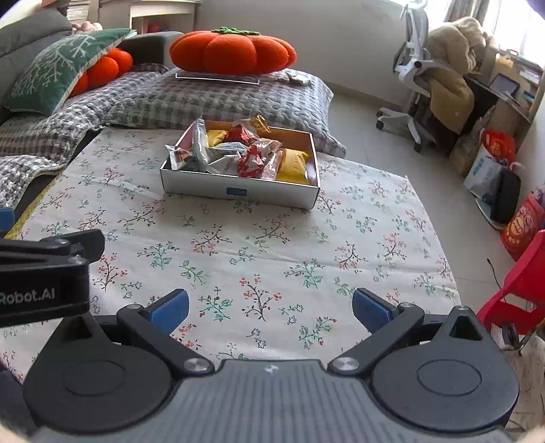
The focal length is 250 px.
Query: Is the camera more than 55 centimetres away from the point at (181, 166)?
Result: no
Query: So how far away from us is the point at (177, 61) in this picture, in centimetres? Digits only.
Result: 53.7
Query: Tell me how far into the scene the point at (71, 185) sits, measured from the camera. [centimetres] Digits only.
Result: 36.4
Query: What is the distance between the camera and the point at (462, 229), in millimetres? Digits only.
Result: 1015
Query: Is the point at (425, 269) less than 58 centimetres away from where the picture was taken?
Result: yes
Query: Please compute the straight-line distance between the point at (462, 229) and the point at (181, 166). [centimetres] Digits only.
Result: 128.8
